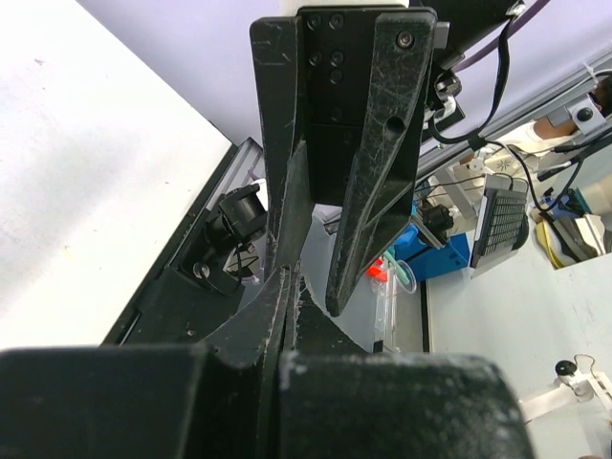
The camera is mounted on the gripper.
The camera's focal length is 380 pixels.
How far does the camera sit from the spot at (207, 330)? In cm, please.
roughly 58.6 centimetres
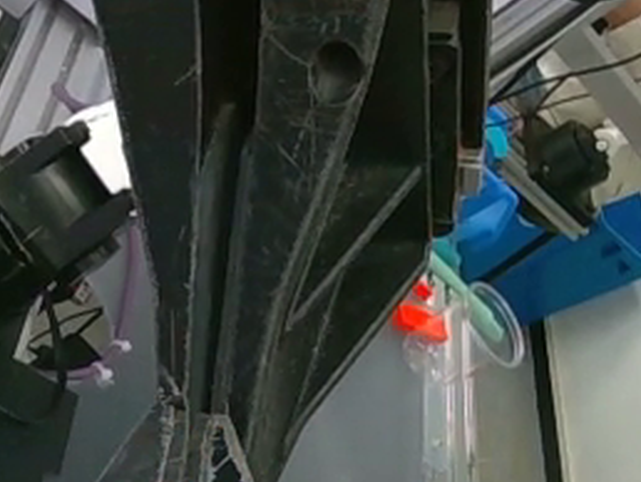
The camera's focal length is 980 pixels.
How far does the camera sit from the spot at (562, 450)? In cm, please.
roughly 292.2 centimetres
